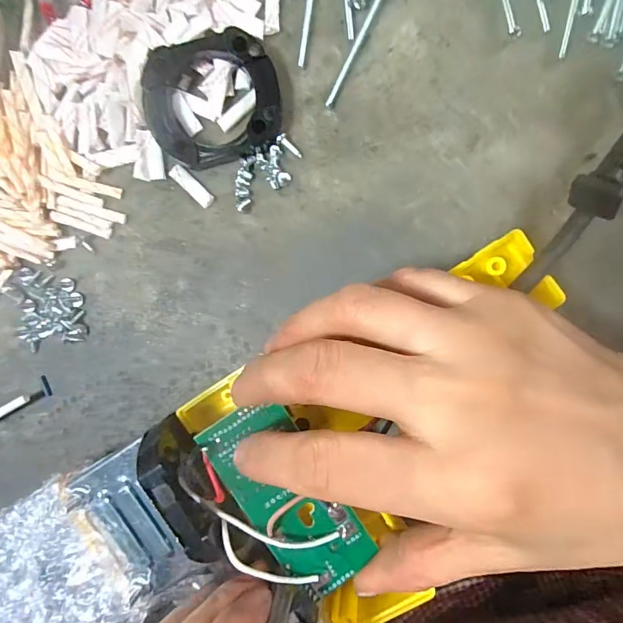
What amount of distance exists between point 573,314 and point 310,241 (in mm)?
119

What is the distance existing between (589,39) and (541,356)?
5.58 inches

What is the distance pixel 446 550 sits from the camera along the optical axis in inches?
5.48

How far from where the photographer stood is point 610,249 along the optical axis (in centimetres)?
17.8

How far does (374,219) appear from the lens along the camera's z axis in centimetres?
18.4

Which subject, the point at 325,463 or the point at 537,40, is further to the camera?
the point at 537,40

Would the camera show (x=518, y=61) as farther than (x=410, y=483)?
Yes

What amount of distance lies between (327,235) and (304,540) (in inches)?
4.88

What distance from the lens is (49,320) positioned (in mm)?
198

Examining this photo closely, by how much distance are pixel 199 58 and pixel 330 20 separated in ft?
0.20

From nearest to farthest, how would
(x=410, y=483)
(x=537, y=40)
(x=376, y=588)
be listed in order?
(x=410, y=483) → (x=376, y=588) → (x=537, y=40)

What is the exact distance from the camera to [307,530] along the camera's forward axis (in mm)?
157

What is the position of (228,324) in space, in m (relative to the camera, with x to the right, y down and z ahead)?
(-0.038, 0.006, 0.193)

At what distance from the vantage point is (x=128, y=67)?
0.599 ft

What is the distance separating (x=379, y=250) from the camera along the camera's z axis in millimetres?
184

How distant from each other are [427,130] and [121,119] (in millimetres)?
135

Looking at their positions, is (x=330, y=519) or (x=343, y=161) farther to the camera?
(x=343, y=161)

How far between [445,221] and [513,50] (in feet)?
0.25

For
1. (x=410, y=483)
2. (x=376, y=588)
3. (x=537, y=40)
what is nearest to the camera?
(x=410, y=483)

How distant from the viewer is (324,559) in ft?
0.52

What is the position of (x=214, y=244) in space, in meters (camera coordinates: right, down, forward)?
(-0.045, -0.031, 0.192)

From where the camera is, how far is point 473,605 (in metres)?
0.26

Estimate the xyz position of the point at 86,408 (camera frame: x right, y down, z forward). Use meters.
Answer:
(-0.108, 0.047, 0.201)
